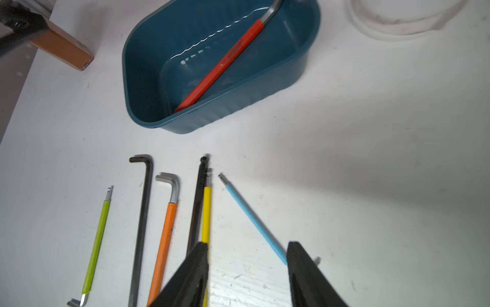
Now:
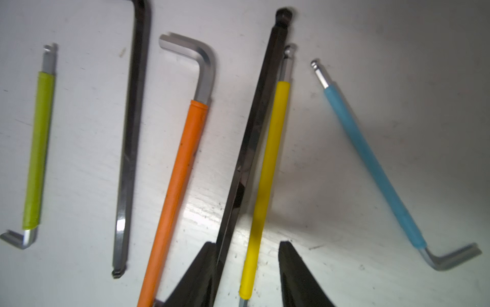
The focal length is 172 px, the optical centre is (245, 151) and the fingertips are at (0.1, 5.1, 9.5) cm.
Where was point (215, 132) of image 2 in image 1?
[181, 216]
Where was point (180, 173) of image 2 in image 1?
[164, 242]
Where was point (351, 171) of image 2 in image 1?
[246, 225]
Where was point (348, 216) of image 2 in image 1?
[250, 252]
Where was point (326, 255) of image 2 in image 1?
[244, 281]
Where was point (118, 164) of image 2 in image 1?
[135, 242]
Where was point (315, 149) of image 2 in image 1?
[227, 216]
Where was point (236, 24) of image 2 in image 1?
[187, 164]
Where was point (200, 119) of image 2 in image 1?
[173, 211]
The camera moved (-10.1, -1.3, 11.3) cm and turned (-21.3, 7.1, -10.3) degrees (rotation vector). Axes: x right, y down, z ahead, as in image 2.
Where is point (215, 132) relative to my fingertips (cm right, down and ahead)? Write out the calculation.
Same point in image 1: (181, 216)
Lens distortion: small
Without the rotation = (181, 216) rotated by (21.3, -7.1, 10.3) degrees = (155, 137)
Parallax in x = 155 - 215 = -60 px
Pixels from centre = 155 - 245 = -90 px
Depth = (focal length * move right - pixels from centre * move ahead) / parallax = (172 * (-10.1) - (-90) * 11.3) / (-60) = (-1737.2 - (-1017)) / (-60) = -720.2 / (-60) = 12.0 cm
Right of the camera = (x - centre x) * depth / focal length = (215 - 245) * 12.0 / 172 = -2.1 cm
Down from the camera = (y - centre y) * depth / focal length = (132 - 151) * 12.0 / 172 = -1.3 cm
From the fingertips = (right, down, depth) - fingertips = (-2.1, -1.3, 12.0) - (0.1, 5.1, 9.5) = (-2.2, -6.4, 2.5) cm
Between the fingers? no
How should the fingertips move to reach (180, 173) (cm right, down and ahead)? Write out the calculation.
Same point in image 1: (164, 242)
Lens distortion: small
Without the rotation = (164, 242) rotated by (21.3, -7.1, 10.3) degrees = (137, 158)
Parallax in x = 137 - 180 = -43 px
Pixels from centre = 137 - 245 = -108 px
Depth = (focal length * move right - pixels from centre * move ahead) / parallax = (172 * (-10.1) - (-108) * 11.3) / (-43) = (-1737.2 - (-1220.4)) / (-43) = -516.8 / (-43) = 12.0 cm
Right of the camera ≈ -4.5 cm
Down from the camera ≈ 1.4 cm
From the fingertips = (right, down, depth) - fingertips = (-4.5, 1.4, 12.0) - (0.1, 5.1, 9.5) = (-4.6, -3.7, 2.5) cm
Between the fingers? no
